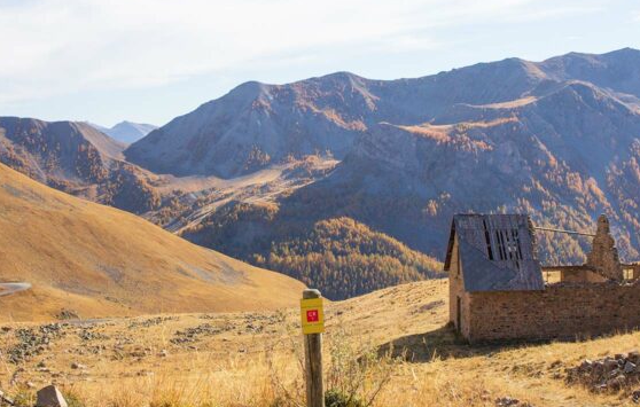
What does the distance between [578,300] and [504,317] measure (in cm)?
330

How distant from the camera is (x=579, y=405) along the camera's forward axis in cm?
1459

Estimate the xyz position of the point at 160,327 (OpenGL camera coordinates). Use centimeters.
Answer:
(-1035, -801, -4604)

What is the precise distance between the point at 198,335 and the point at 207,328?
3.75 meters

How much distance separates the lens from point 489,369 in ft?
77.7

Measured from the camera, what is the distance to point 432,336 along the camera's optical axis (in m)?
33.5

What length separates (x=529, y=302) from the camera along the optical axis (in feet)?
100

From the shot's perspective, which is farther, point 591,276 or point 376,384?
point 591,276

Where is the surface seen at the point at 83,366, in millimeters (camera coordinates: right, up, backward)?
(-10420, -7160, -31462)

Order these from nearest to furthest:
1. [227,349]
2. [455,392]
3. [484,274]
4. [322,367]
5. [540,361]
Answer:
[322,367], [455,392], [540,361], [484,274], [227,349]

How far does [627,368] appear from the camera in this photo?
1797cm

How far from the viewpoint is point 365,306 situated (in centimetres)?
5527

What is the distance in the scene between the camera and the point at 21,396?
1241 centimetres

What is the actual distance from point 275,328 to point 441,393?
32.7m

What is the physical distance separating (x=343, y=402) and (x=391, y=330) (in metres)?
27.5

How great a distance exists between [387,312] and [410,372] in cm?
2845

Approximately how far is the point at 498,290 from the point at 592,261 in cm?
1023

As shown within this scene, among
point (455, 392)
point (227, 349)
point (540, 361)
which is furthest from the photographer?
point (227, 349)

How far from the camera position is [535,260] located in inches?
1228

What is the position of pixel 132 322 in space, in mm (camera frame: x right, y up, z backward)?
(-15132, -9618, -57444)

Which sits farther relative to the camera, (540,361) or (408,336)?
(408,336)

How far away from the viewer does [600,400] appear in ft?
49.8
